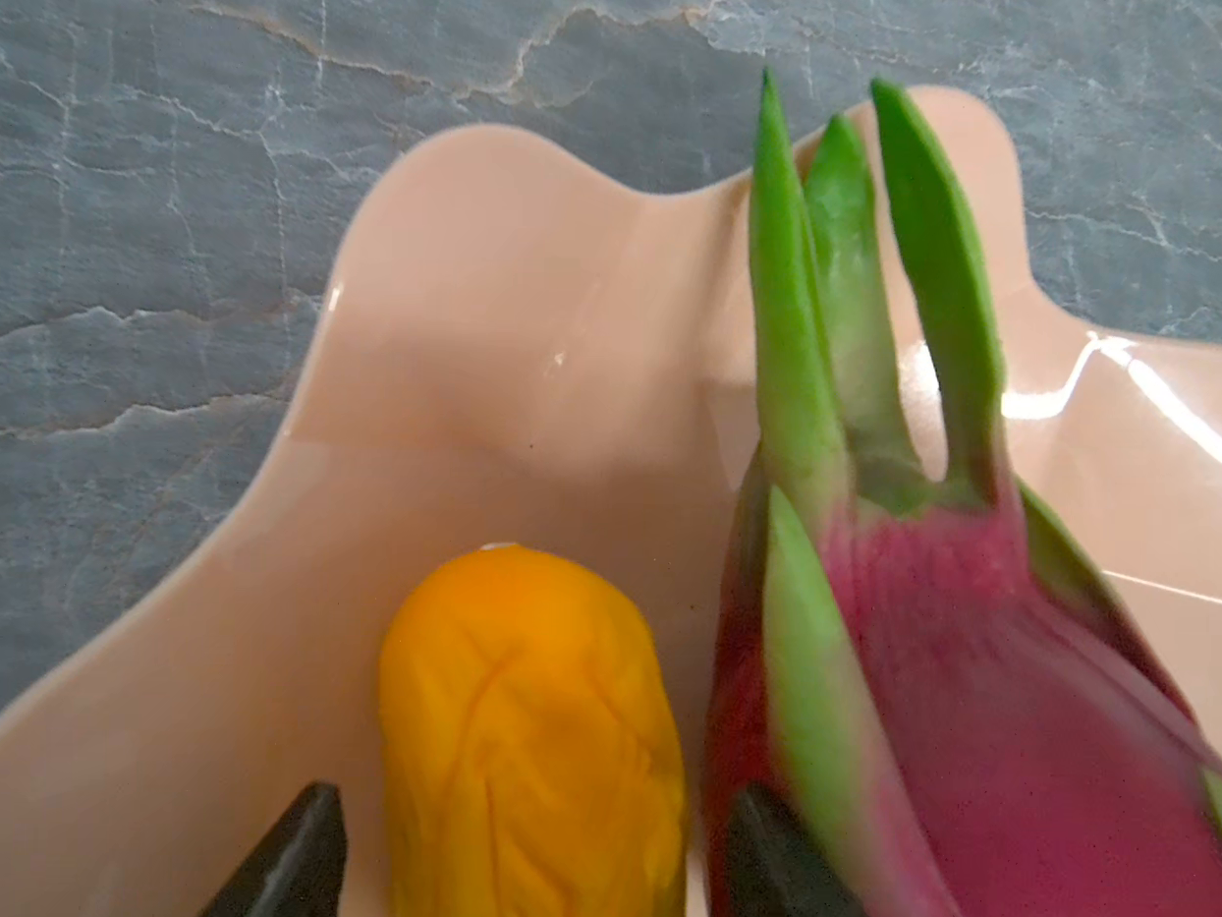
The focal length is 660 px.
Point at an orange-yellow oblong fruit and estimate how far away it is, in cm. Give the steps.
Location: (527, 725)
Endpoints: (388, 815), (684, 797)
Apparent span = √((684 − 388)² + (815 − 797)²) = 297 px
Actual span ≈ 4.1 cm
Depth = focal length × actual span / apparent span = 660 × 4.1 / 297 = 9.1 cm
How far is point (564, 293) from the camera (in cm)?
10.9
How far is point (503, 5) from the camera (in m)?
0.182
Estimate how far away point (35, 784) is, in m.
0.073
